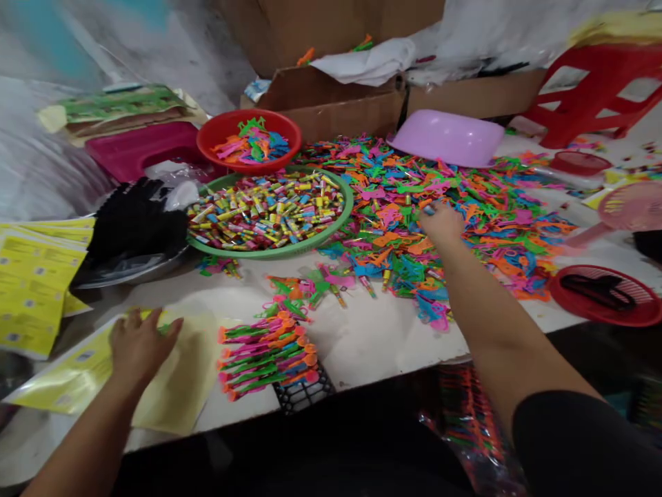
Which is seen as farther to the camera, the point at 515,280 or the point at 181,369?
the point at 515,280

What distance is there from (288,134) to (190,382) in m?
0.682

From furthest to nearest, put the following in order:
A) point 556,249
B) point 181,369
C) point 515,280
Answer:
point 556,249
point 515,280
point 181,369

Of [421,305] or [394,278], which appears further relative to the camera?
[394,278]

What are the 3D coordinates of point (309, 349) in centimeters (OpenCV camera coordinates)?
(-2.6, 16.0, 26.2)

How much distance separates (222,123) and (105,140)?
251 mm

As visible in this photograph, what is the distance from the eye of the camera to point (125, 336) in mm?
320

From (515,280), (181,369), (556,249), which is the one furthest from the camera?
(556,249)

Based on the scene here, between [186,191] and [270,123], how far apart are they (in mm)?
292

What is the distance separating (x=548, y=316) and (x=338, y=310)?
1.242 feet

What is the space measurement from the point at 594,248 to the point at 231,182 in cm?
83.2

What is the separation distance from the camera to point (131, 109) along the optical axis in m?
0.446

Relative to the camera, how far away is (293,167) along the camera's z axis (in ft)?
1.866

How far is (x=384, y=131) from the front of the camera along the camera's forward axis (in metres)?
0.757

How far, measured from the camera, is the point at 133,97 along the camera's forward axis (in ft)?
1.477

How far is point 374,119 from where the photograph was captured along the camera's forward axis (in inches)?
27.73

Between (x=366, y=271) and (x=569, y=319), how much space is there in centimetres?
37.4

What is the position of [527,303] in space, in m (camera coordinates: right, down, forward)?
(0.366, 0.136, 0.409)

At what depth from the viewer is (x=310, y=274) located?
0.471 m

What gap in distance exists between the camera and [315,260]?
19.93 inches

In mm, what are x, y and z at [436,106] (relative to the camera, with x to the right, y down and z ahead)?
(337, -597, 700)

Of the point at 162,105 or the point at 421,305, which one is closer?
the point at 421,305

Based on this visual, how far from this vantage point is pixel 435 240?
358mm
